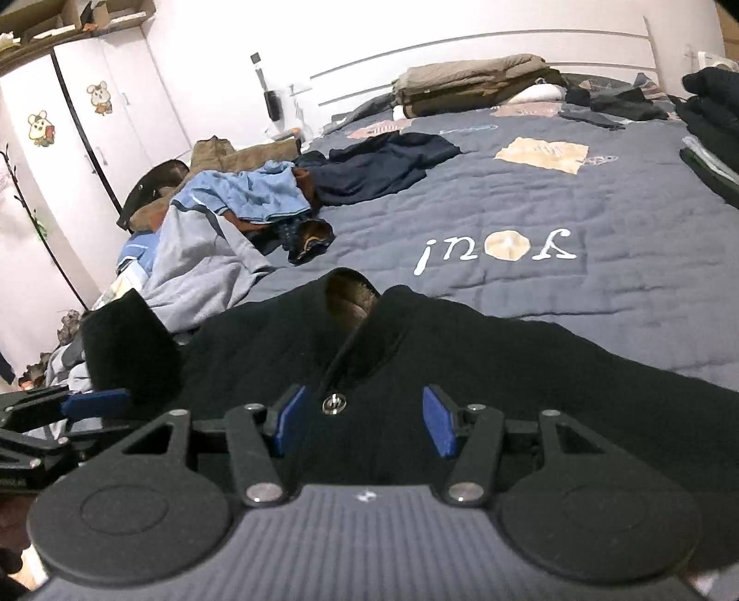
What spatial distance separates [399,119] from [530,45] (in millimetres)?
706

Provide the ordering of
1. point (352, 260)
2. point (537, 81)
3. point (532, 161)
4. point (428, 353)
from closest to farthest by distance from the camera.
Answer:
1. point (428, 353)
2. point (352, 260)
3. point (532, 161)
4. point (537, 81)

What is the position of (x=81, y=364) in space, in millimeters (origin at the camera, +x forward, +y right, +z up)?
(412, -462, -90)

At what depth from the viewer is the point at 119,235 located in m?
1.619

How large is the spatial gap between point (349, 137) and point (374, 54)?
0.581m

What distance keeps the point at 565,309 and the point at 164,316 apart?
474mm

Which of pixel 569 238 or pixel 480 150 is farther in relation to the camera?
pixel 480 150

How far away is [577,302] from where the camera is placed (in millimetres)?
284

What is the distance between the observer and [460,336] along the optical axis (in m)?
0.243

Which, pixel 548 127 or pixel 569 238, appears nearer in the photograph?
pixel 569 238

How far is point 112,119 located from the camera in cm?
141.1

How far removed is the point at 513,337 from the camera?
22.3 centimetres

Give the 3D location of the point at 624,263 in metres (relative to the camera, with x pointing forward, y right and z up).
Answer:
(0.294, 0.282, 0.050)

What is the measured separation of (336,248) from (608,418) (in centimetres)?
41.1

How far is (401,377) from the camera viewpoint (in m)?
0.244

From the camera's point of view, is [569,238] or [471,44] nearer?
[569,238]

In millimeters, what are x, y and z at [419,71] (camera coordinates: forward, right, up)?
(1077, 208, 910)

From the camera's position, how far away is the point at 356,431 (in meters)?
0.224

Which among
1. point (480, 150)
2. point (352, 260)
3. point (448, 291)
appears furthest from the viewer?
point (480, 150)

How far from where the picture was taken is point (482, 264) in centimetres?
36.8

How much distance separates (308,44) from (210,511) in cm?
192.2

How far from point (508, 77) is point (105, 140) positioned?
6.896 ft

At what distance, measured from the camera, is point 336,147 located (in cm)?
108.2
